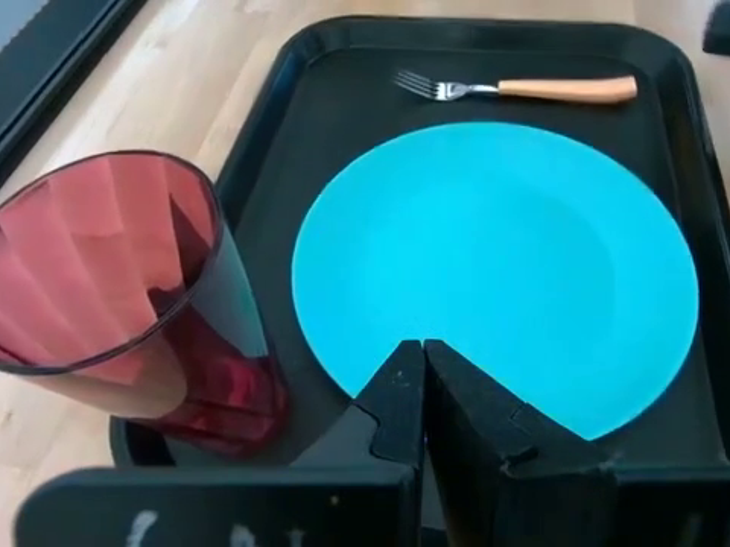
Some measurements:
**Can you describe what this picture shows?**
A robot gripper is in front of a black tray holding a blue plate and a fork with a wooden-looking handle, with a clear red cup at the left, all on a light wooden surface.

**Estimate the camera's range to point (306, 290). (Unit: cm) Round it. Format: JSON**
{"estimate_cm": 31}

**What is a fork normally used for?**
It is used for picking up and eating food.

**Tell me the distance from the camera to the cup at pixel (116, 304). (Unit: cm) Round it. Format: JSON**
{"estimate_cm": 22}

**Tell me the distance from the camera to point (297, 87). (Unit: cm) Round it. Format: JSON**
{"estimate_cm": 46}

**Please report the distance between the lens and point (581, 348). (Unit: cm) Round it. Format: JSON**
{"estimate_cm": 28}

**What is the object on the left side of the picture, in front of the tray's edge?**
A see-through red cup

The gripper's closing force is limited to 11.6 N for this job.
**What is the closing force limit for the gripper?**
11.6 N

